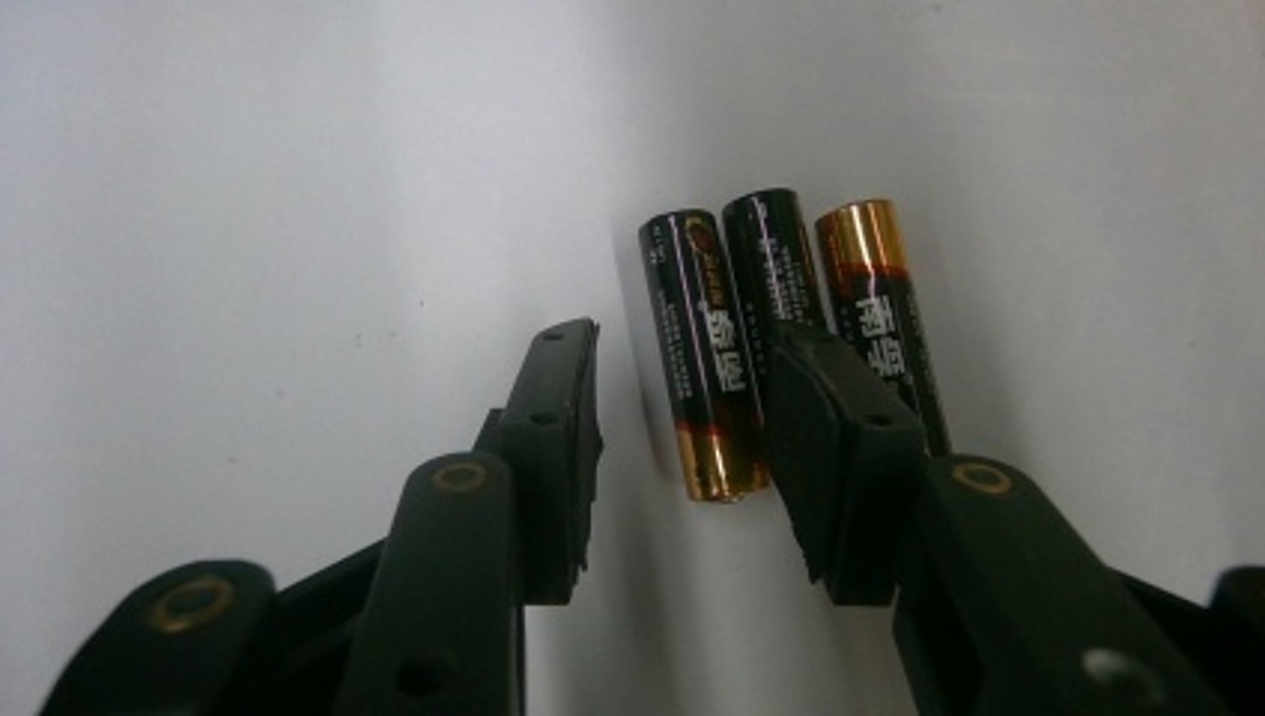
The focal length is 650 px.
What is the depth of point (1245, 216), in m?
0.131
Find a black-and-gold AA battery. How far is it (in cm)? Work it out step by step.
Location: (681, 249)
Edge pixels: (677, 211), (732, 498)
Size in pixels = √((732 − 677)² + (498 − 211)²) = 292 px
Actual size ≈ 5.0 cm
Distance = focal length × actual size ÷ size in pixels = 650 × 5.0 ÷ 292 = 11.1 cm
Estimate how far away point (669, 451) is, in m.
0.120
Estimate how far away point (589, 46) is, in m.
0.127
